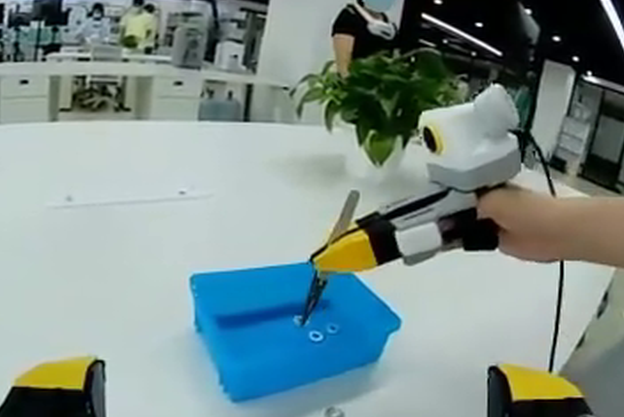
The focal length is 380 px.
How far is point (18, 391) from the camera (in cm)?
6.5
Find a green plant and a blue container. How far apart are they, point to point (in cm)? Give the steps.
Green plant: at (389, 89), depth ≈ 74.1 cm
Blue container: at (247, 309), depth ≈ 36.5 cm
Gap across the image ≈ 39.9 cm
Depth gap = 74.1 - 36.5 = 37.6 cm
Total distance = √(gap across the image² + depth gap²) = √(39.9² + 37.6²) = 54.8 cm
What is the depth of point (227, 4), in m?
4.925
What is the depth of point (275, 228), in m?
0.577
